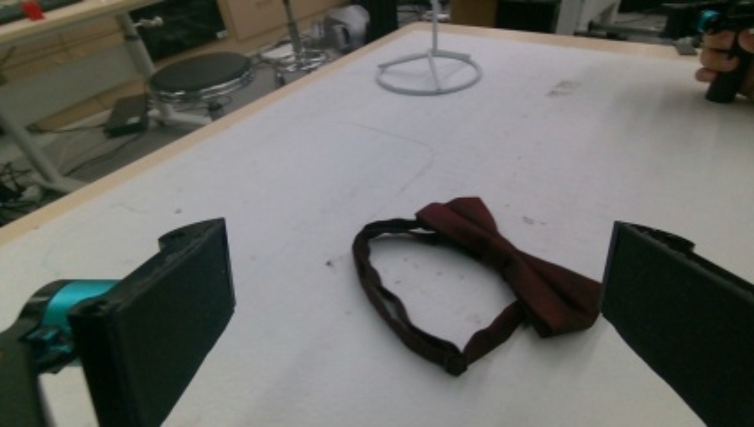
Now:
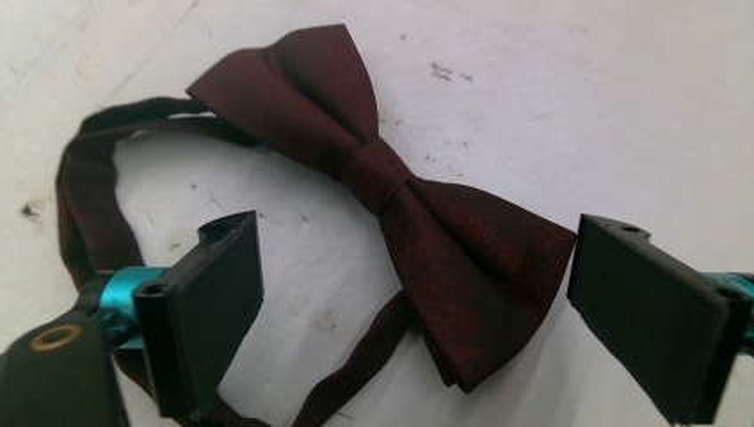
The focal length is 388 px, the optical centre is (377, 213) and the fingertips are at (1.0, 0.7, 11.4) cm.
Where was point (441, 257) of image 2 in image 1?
[535, 281]
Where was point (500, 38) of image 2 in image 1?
[559, 207]
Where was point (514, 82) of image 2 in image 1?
[569, 226]
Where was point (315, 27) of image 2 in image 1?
[466, 197]
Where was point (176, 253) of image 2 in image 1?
[399, 285]
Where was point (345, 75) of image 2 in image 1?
[483, 214]
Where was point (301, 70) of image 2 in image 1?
[463, 210]
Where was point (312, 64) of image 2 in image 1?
[467, 209]
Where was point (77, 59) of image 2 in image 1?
[350, 208]
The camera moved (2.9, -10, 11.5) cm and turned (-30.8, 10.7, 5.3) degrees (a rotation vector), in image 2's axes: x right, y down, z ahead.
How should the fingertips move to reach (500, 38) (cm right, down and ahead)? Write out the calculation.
Same point in image 1: (559, 207)
Lens distortion: small
Corrected for the turn = (559, 207) rotated by (30.8, -10.7, -5.3) degrees = (487, -34)
Shift in y = -34 - 38 = -72 px
Pixels from centre = -34 - 213 = -247 px
Depth = (focal length * move down - pixels from centre * move ahead) / shift = (388 * (-10) - (-247) * 11.5) / (-72) = (-3880 - (-2840.5)) / (-72) = -1039.5 / (-72) = 14.4 cm
Right of the camera = (x - centre x) * depth / focal length = (500 - 377) * 14.4 / 388 = 4.6 cm
Down from the camera = (y - centre y) * depth / focal length = (38 - 213) * 14.4 / 388 = -6.5 cm
From the fingertips = (right, down, depth) - fingertips = (4.6, -6.5, 14.4) - (1.0, 0.7, 11.4) = (3.6, -7.2, 3.0) cm
Between the fingers? no
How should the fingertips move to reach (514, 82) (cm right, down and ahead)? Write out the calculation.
Same point in image 1: (569, 226)
Lens distortion: small
Corrected for the turn = (569, 226) rotated by (30.8, -10.7, -5.3) degrees = (495, -10)
Shift in y = -10 - 82 = -92 px
Pixels from centre = -10 - 213 = -223 px
Depth = (focal length * move down - pixels from centre * move ahead) / shift = (388 * (-10) - (-223) * 11.5) / (-92) = (-3880 - (-2564.5)) / (-92) = -1315.5 / (-92) = 14.3 cm
Right of the camera = (x - centre x) * depth / focal length = (514 - 377) * 14.3 / 388 = 5.0 cm
Down from the camera = (y - centre y) * depth / focal length = (82 - 213) * 14.3 / 388 = -4.8 cm
From the fingertips = (right, down, depth) - fingertips = (5.0, -4.8, 14.3) - (1.0, 0.7, 11.4) = (4.0, -5.5, 2.9) cm
Between the fingers? no
